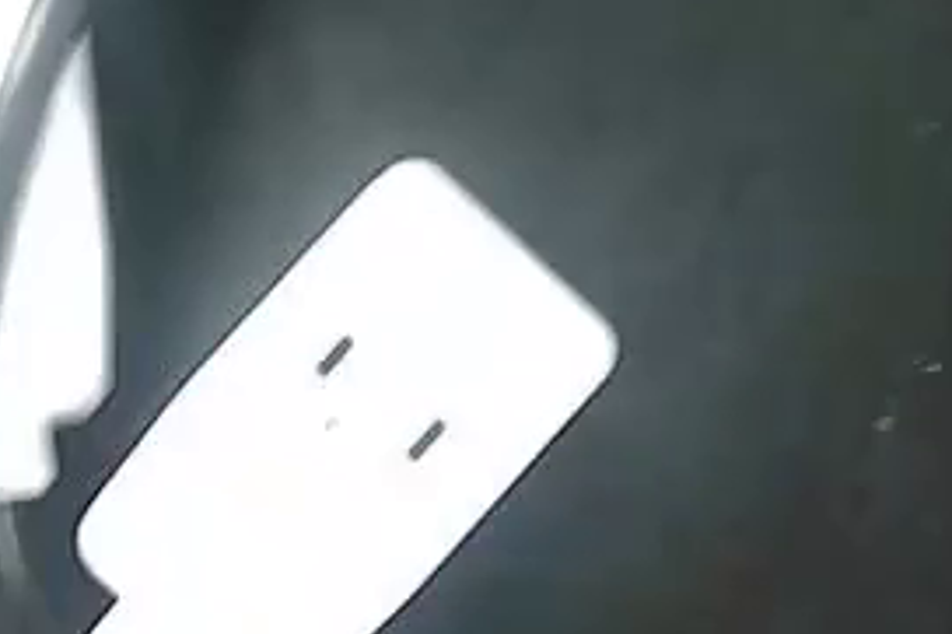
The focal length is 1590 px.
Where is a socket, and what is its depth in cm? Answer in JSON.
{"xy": [344, 436], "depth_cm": 14.9}
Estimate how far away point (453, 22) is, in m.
0.171
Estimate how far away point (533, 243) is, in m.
0.170
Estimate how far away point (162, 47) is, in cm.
17.0
